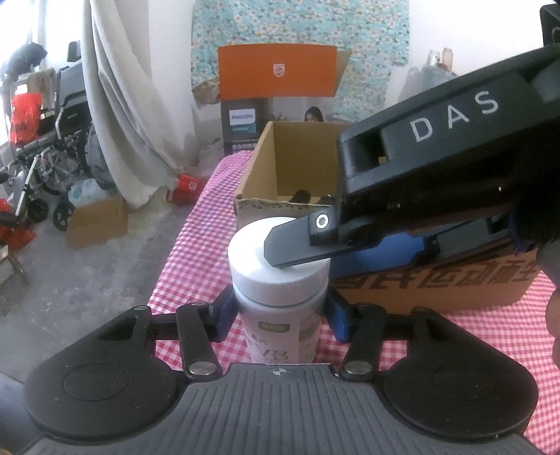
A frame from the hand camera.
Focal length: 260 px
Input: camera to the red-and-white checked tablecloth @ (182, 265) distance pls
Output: 255 millimetres
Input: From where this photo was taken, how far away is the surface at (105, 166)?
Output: 1141 millimetres
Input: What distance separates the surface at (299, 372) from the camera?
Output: 62 millimetres
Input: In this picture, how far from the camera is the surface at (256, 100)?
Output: 861 millimetres
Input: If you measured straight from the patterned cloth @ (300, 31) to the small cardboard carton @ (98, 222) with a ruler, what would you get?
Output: 1457 millimetres
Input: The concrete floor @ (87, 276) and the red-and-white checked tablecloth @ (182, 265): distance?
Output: 883 millimetres
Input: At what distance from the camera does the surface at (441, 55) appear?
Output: 1061 millimetres
